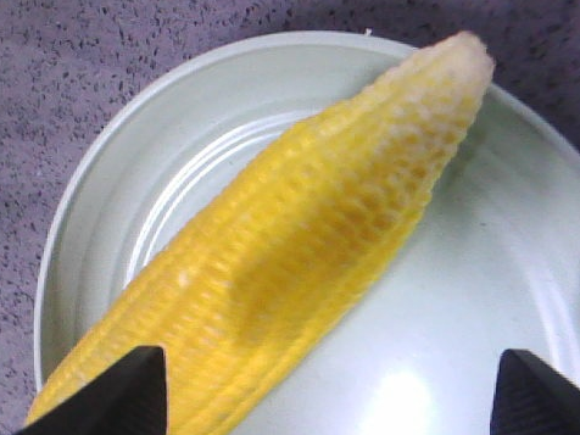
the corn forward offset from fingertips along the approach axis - 2 cm.
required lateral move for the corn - Left.
